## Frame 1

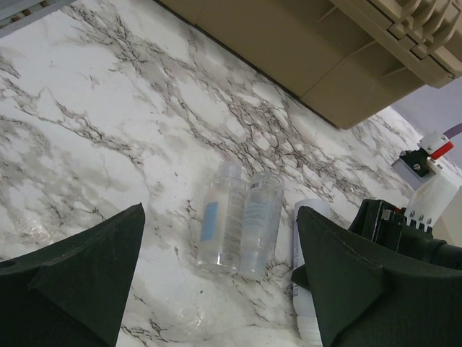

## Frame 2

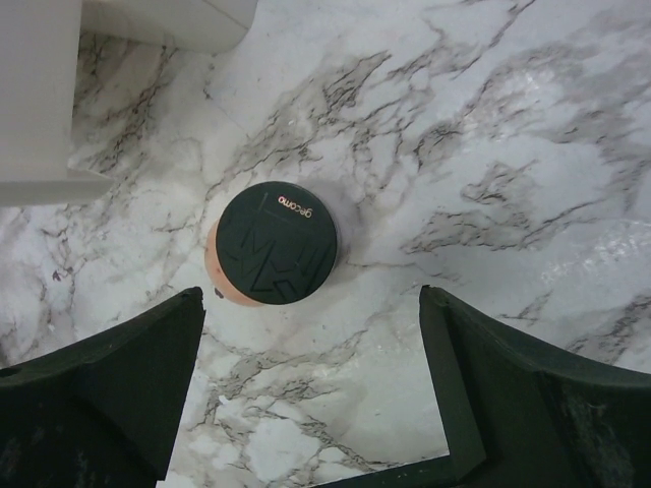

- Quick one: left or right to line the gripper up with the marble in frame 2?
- right
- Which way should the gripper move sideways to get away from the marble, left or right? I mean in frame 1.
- right
